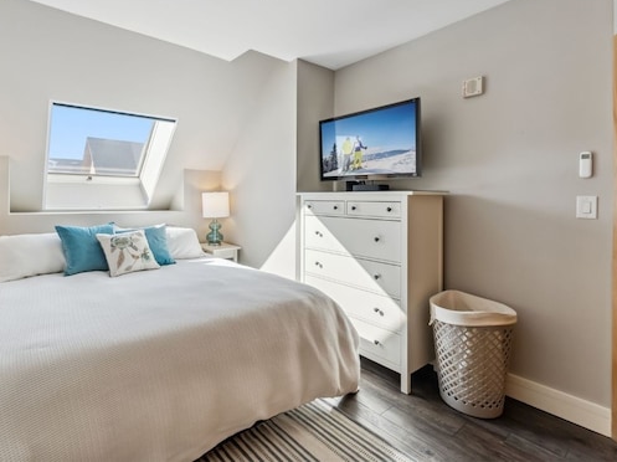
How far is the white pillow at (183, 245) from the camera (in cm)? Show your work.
Edge pixels: (166, 226), (205, 255)
True size ~ 42.9 cm
Size in the image = sqrt((205 - 166)**2 + (255 - 226)**2) = 49 px
Focal length ~ 340 px
Distance from the camera = focal length * true size / size in the image = 340 * 42.9 / 49 = 297.7 cm
